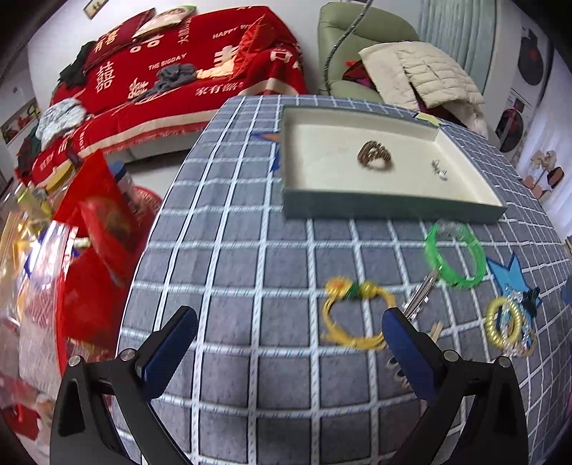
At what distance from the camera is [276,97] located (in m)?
0.41

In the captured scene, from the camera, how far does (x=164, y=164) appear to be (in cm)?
115.1

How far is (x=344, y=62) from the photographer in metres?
0.83

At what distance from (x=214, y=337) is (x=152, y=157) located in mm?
1505

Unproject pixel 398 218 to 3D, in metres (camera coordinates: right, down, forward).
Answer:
(0.106, -0.026, 0.194)

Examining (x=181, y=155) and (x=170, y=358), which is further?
(x=181, y=155)

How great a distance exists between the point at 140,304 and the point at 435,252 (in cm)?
25.6

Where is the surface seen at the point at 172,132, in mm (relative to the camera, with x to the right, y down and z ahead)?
(-579, -563, 893)

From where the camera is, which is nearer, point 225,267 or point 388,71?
point 225,267

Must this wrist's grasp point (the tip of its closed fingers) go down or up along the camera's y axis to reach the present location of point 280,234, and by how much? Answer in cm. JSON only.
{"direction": "up", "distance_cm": 4.4}

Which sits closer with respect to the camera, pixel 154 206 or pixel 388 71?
pixel 154 206

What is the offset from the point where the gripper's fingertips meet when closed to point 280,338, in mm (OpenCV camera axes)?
(-5, 28, 7)

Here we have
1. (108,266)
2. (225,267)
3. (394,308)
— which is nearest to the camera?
(394,308)

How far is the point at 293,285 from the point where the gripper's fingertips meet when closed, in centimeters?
3.1

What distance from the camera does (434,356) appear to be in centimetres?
6.2

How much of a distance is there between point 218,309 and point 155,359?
0.09 meters

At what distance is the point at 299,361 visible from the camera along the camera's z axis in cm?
12.9

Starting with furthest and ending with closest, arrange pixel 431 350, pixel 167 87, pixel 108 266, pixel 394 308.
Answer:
1. pixel 167 87
2. pixel 108 266
3. pixel 394 308
4. pixel 431 350

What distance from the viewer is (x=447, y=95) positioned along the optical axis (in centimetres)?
45.6

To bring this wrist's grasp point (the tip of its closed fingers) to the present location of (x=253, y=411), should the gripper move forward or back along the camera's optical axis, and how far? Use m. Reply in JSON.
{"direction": "back", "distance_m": 0.022}

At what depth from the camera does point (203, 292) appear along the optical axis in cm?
15.6

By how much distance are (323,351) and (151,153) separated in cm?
134.3

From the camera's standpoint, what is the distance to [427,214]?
18.8cm

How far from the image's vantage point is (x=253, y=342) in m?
0.14

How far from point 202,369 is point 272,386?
0.05 metres

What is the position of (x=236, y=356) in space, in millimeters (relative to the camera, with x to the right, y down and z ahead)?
(-34, 74, 130)

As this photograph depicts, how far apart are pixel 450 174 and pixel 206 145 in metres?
0.36
